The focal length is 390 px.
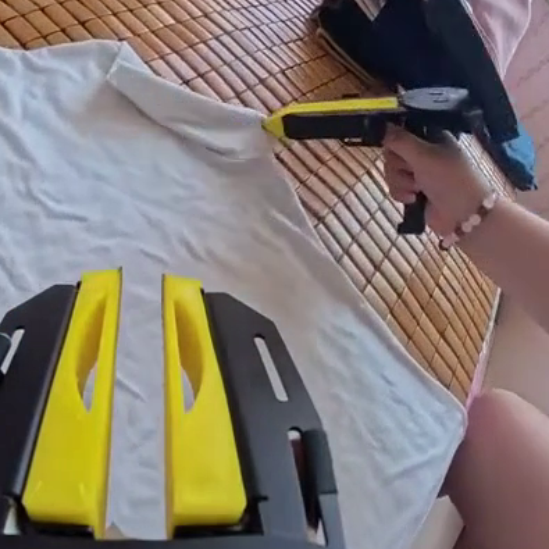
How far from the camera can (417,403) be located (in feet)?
1.217

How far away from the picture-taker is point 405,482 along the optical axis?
0.331 metres

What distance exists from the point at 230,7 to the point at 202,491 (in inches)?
21.59

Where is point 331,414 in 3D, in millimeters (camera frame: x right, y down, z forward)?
(49, 109, 305)

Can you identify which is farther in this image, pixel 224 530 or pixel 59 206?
pixel 59 206

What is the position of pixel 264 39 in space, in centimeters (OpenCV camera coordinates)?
(0.5, -29.6, 45.4)

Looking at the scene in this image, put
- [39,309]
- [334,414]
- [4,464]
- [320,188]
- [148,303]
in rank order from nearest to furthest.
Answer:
1. [4,464]
2. [39,309]
3. [148,303]
4. [334,414]
5. [320,188]

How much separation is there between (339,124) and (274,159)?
9.0 centimetres

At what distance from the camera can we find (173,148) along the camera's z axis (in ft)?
1.012

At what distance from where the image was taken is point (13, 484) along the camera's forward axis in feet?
0.167

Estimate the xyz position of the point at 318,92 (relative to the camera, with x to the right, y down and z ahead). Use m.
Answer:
(0.066, -0.223, 0.467)

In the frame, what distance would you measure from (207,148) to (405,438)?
0.316 metres

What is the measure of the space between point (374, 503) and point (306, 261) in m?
0.214

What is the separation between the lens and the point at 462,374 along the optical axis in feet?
1.433

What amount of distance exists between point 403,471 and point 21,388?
0.355 metres

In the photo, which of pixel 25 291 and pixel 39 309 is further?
pixel 25 291

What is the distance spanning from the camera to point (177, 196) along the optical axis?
0.960ft

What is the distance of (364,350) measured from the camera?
1.139 feet

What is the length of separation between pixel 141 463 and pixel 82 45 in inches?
13.85

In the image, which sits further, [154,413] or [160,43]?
[160,43]

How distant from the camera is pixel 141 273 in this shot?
0.253m

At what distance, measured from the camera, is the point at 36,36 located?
0.268 m

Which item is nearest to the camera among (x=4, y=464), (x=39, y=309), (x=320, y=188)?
(x=4, y=464)
